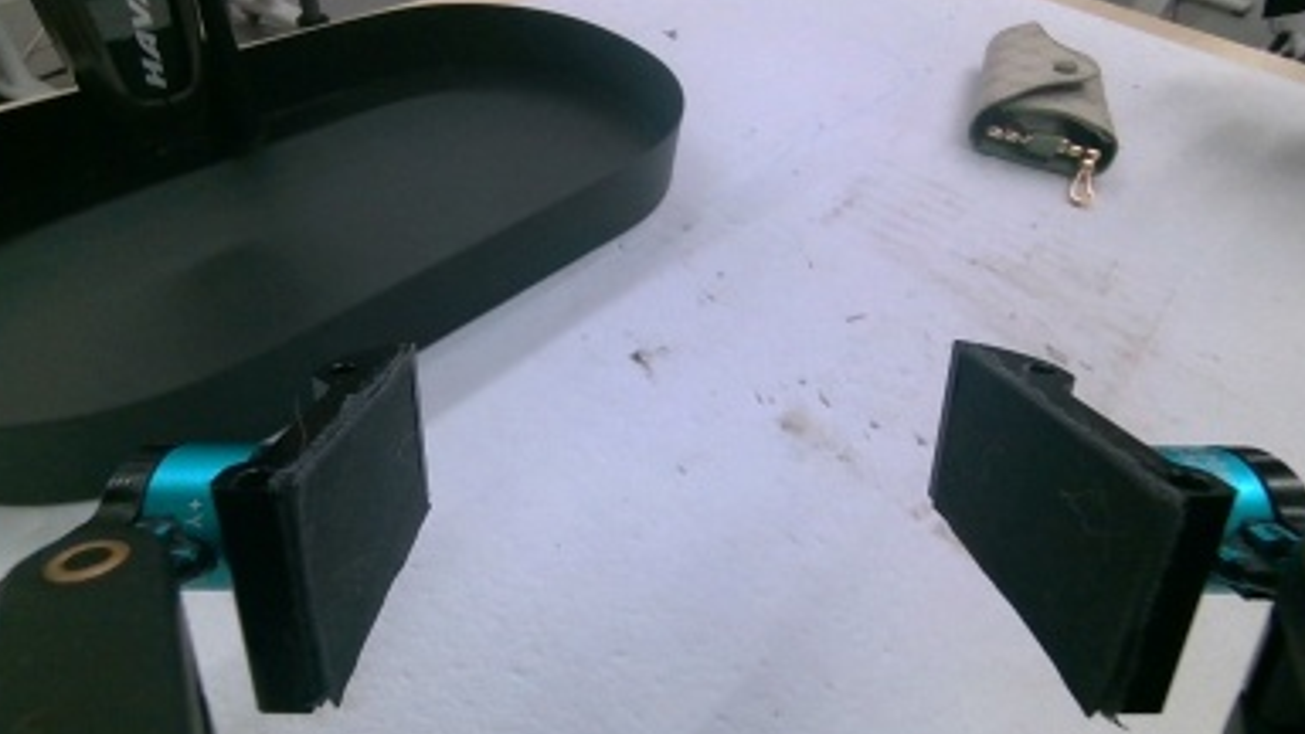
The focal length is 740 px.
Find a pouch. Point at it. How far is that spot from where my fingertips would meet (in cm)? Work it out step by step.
Where the fingertips would meet: at (678, 429), depth ≈ 11.4 cm
Pouch: at (1048, 110), depth ≈ 33.6 cm
Ahead = object depth − fingertip depth = 33.6 − 11.4 = 22.2 cm
Right of the fingertips ≈ 18.9 cm
Down from the fingertips ≈ -13.1 cm
Distance = √(ahead² + right² + down²) = √(22.2² + 18.9² + (-13.1)²) = 32.0 cm
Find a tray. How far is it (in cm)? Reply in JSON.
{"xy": [236, 297], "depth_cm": 23.4}
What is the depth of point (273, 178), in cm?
27.9
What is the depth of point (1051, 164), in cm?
34.7
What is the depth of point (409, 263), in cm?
25.4
